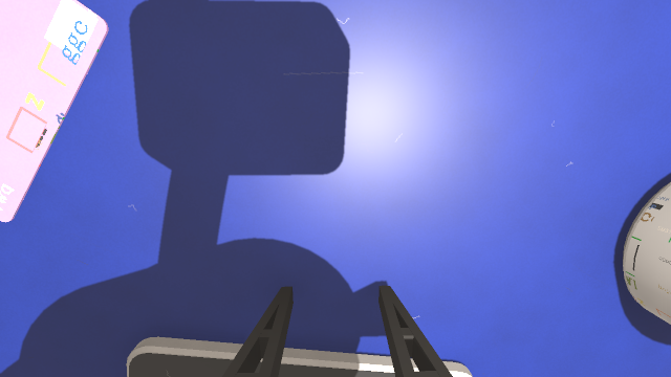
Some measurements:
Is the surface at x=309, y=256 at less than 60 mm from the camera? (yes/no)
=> no
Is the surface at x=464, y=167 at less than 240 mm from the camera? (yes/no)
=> yes
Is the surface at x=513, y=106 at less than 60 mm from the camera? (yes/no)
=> no
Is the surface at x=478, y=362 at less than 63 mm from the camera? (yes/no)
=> no
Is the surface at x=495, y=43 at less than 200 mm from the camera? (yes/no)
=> yes
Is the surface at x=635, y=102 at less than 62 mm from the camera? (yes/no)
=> no
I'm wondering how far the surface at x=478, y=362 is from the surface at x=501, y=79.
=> 127 mm
